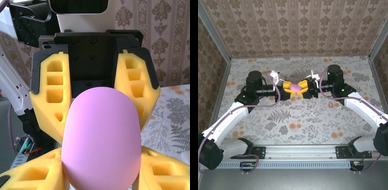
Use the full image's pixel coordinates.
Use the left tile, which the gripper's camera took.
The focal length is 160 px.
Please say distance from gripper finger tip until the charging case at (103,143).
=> 2.3 centimetres
